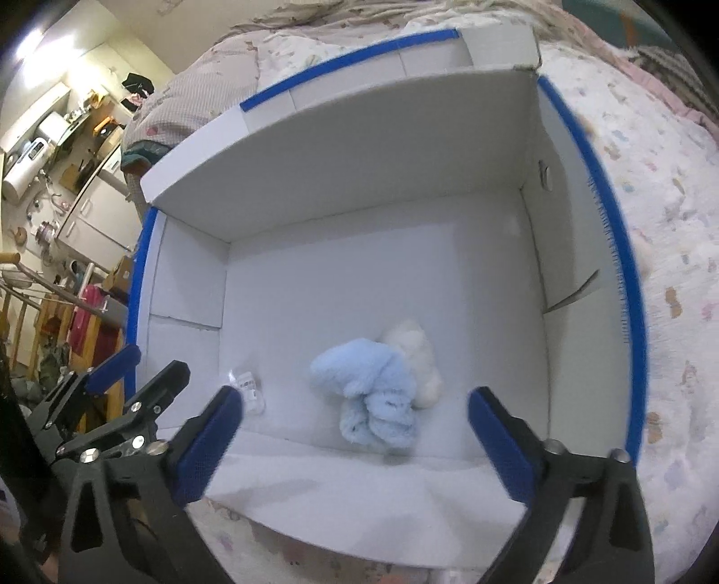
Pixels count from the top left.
[INFO] measured depth of pixel [308, 391]: 0.23 meters.
[INFO] pixel [369, 263] depth value: 0.23 meters.
[INFO] pixel [471, 524] vs pixel [170, 410] nearer: Pixel [471, 524].
[INFO] farther from lens, pixel [468, 472] or pixel [187, 225]: Pixel [187, 225].
[INFO] pixel [195, 112] distance from viewpoint: 0.39 meters.
